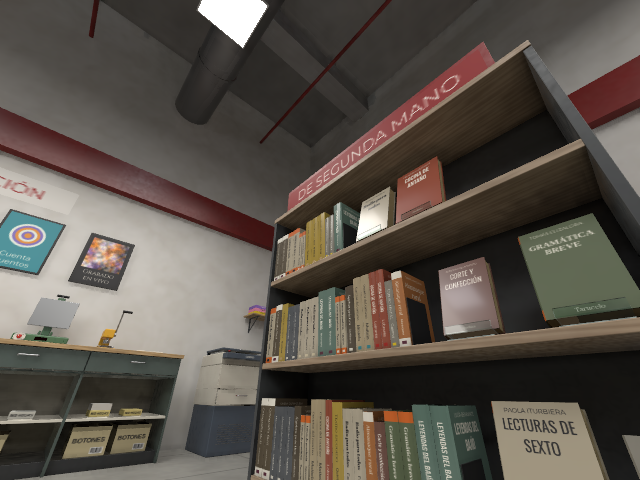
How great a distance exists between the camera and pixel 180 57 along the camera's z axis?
5271 millimetres

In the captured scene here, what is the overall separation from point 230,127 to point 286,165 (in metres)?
1.397

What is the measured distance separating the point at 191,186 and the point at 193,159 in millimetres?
545

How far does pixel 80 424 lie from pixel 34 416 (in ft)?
1.172

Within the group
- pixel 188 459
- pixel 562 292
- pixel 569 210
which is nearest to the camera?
pixel 562 292

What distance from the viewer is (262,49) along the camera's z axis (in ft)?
16.918

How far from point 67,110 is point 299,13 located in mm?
3822

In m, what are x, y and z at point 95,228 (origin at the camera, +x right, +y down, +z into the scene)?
(-2.742, -0.140, 3.344)

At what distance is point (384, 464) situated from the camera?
0.651m

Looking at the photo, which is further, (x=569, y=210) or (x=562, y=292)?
(x=569, y=210)

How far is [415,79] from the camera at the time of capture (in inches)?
195.55

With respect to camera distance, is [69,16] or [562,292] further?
[69,16]

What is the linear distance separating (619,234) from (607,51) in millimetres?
3669

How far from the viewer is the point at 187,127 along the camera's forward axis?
15.732 ft

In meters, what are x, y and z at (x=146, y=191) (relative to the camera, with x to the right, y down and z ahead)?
(-2.408, -0.673, 3.800)

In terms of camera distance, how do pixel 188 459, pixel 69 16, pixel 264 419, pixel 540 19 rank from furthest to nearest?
1. pixel 69 16
2. pixel 540 19
3. pixel 188 459
4. pixel 264 419

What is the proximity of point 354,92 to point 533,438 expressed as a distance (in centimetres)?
608.0

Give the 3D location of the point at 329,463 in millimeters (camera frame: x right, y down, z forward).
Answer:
(26, 622, 762)

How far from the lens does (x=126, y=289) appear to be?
3333 mm

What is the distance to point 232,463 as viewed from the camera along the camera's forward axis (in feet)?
8.166

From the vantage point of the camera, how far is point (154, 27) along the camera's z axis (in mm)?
4866

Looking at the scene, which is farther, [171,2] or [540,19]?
[171,2]

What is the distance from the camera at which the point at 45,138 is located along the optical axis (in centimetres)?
323.0
